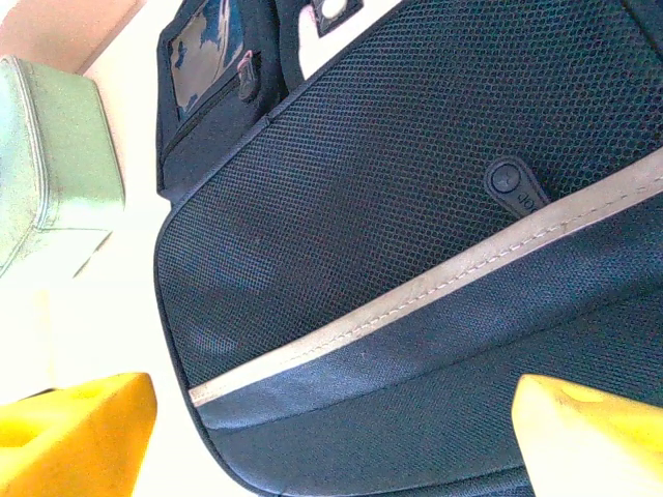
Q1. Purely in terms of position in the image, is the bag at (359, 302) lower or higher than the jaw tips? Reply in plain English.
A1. In the image, the bag at (359, 302) appears higher than the jaw tips.

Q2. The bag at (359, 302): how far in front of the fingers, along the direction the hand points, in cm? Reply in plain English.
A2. The bag at (359, 302) lies ahead of the gripper tips, along the gripper axis, by 5.7 cm.

